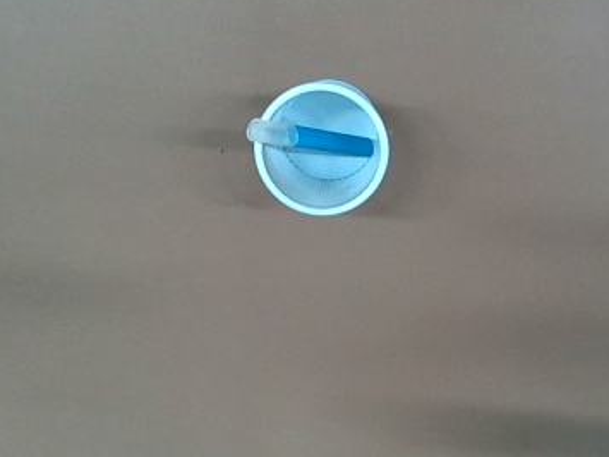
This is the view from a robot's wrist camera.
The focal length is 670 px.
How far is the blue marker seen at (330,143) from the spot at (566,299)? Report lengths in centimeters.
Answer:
Best guess: 25.4 centimeters.
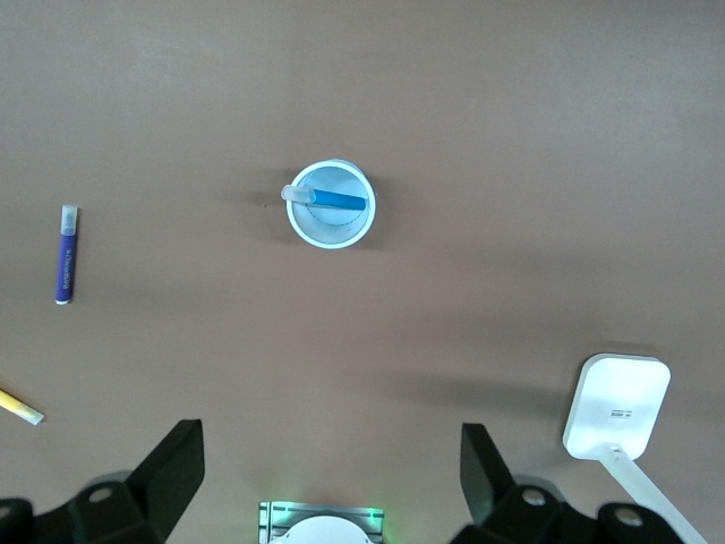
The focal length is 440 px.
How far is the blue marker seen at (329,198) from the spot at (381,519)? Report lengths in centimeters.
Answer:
Best guess: 52.2 centimeters.
